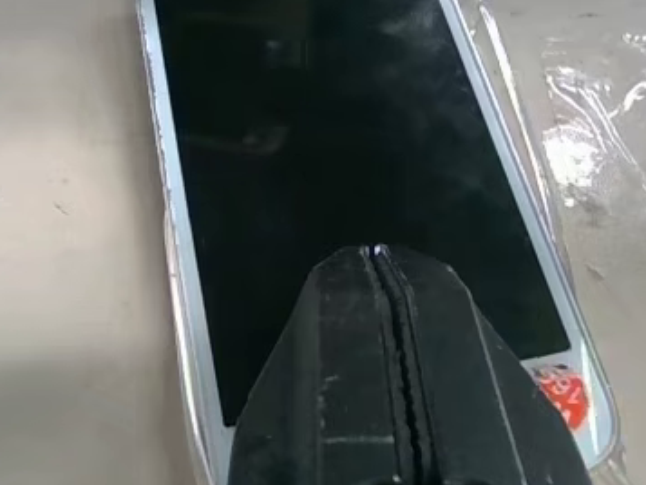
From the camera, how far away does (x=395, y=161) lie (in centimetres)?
11.7

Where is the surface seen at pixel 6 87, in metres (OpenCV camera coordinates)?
(-0.057, -0.028, 0.127)

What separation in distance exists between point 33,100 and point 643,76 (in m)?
0.115

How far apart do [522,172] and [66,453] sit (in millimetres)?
82

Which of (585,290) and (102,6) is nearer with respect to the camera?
(585,290)

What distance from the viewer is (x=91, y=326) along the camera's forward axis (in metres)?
0.105

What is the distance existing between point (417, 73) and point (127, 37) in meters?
0.056

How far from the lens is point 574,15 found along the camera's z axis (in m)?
0.146

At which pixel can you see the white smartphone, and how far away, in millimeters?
(342, 134), 120 millimeters

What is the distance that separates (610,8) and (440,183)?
0.214 ft

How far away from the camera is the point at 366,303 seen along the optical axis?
0.085 meters

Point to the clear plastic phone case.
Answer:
(491, 47)

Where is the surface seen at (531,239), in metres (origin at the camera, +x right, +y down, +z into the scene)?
(0.032, 0.000, 0.111)

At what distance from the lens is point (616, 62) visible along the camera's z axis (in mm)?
141

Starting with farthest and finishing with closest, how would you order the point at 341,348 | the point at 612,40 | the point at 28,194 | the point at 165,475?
1. the point at 612,40
2. the point at 28,194
3. the point at 165,475
4. the point at 341,348

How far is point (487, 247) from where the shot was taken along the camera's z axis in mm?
110

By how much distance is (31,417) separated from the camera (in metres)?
0.098

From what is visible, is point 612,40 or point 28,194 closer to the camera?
point 28,194

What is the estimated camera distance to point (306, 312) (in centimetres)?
8.3
